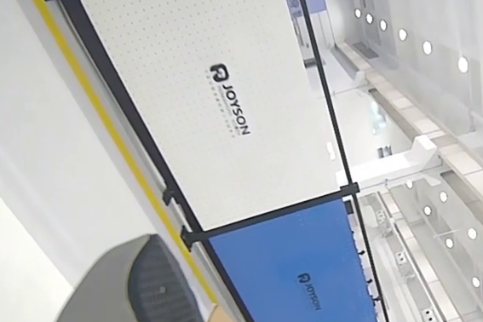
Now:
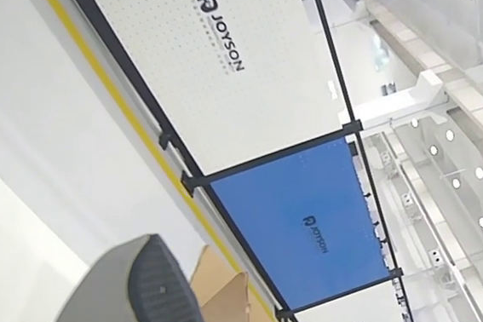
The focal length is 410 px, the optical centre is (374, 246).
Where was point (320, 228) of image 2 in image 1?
[314, 285]
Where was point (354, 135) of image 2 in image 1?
[351, 196]
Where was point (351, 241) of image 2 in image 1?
[344, 298]
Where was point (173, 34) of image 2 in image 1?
[185, 99]
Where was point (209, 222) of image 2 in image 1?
[205, 277]
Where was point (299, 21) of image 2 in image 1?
[302, 89]
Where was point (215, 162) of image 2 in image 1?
[215, 218]
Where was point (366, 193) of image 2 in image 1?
[360, 251]
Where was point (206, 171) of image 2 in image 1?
[206, 227]
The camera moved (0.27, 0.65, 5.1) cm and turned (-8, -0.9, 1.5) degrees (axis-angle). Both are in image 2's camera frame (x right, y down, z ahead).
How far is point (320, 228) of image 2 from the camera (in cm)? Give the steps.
In image 1: (314, 285)
Lens distortion: small
Without the rotation = (314, 285) rotated by (8, 0.9, -1.5) degrees = (321, 229)
Parallax in x = 321 - 320 = 1 px, too small to triangulate
Depth by eye ~ 312.3 cm
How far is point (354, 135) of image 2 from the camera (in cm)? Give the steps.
In image 1: (351, 196)
Lens distortion: small
Without the rotation = (351, 196) rotated by (8, 0.9, -1.5) degrees = (355, 137)
Parallax in y = 137 - 135 = 2 px, too small to triangulate
Depth by eye ~ 268.2 cm
